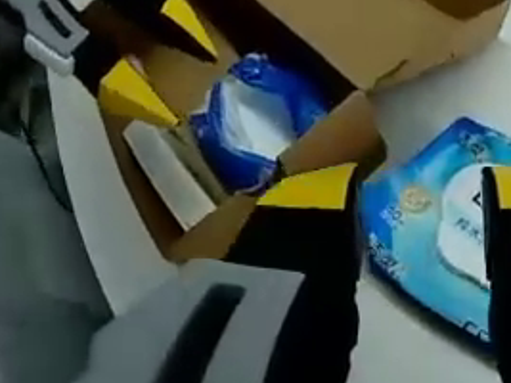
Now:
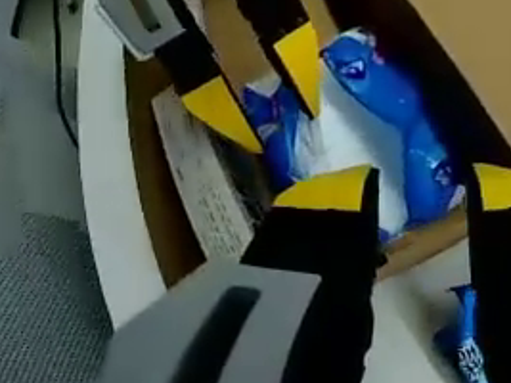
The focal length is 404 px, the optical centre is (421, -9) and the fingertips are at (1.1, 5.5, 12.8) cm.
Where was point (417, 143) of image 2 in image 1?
[304, 111]
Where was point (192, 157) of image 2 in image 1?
[155, 156]
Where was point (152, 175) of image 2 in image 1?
[136, 179]
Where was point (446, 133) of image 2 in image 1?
[323, 97]
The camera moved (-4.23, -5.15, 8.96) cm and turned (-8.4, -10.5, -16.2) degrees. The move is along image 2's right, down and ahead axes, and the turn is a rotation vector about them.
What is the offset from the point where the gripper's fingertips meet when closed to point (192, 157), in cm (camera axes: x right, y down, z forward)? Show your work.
Match in image 1: (155, 156)
Lens distortion: significant, but it mostly cancels in the depth
With the camera's turn undone = (155, 156) rotated by (8.4, 10.5, 16.2) degrees = (234, 19)
Parallax in y = 19 − 157 = -138 px
Pixels from centre = 19 − (-9) = 28 px
Depth = (focal length × move down − pixels from centre × move ahead) / parallax = (404 × (-5.15) − 28 × 8.96) / (-138) = (-2080.6 − 250.88) / (-138) = -2331.48 / (-138) = 16.9 cm
Right of the camera ≈ -11.7 cm
Down from the camera ≈ 8.5 cm
From the fingertips = (right, down, depth) − fingertips = (-11.7, 8.5, 16.9) − (1.1, 5.5, 12.8) = (-12.8, 3.0, 4.1) cm
Between the fingers? no
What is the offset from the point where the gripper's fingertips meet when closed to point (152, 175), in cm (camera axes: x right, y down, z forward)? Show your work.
Match in image 1: (136, 179)
Lens distortion: too large to triangulate
Depth by eye ≈ 14.5 cm
Right of the camera ≈ -12.7 cm
Down from the camera ≈ 8.7 cm
From the fingertips = (right, down, depth) − fingertips = (-12.7, 8.7, 14.5) − (1.1, 5.5, 12.8) = (-13.8, 3.2, 1.7) cm
Between the fingers? no
